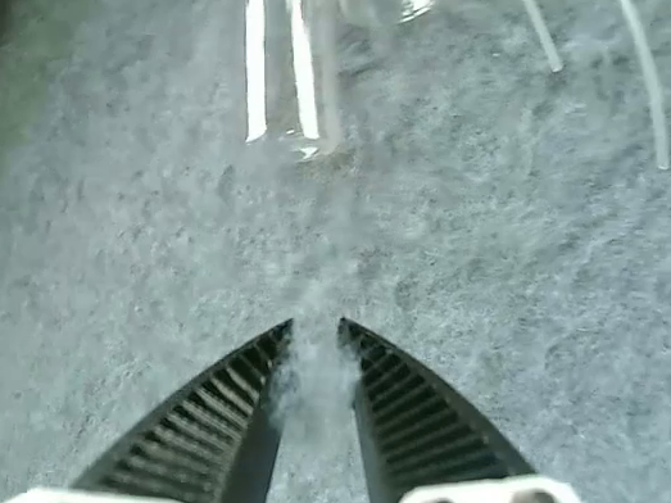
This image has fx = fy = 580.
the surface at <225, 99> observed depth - 251mm
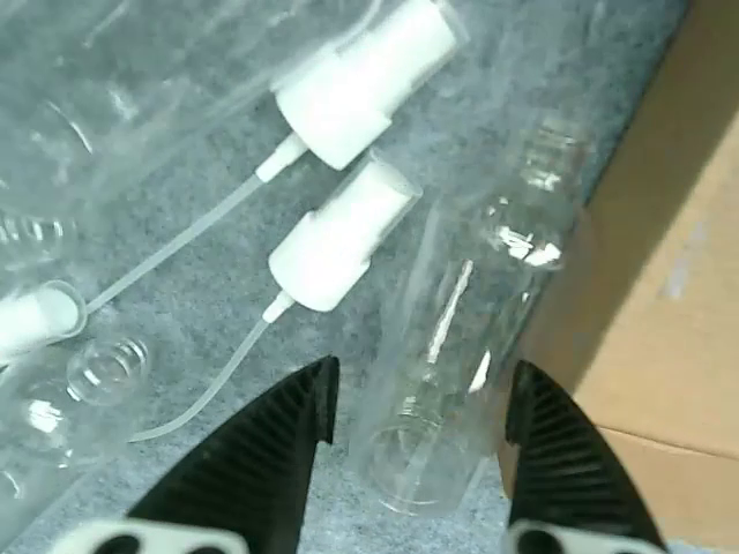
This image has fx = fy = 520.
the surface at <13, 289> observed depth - 164mm
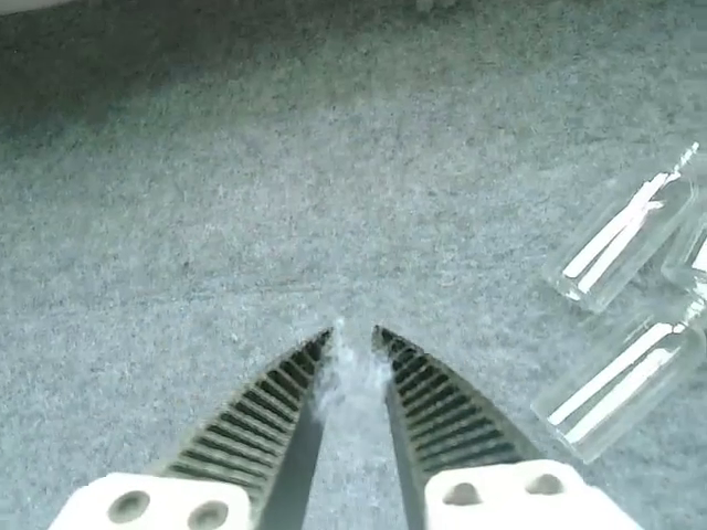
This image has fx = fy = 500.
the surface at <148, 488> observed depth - 75mm
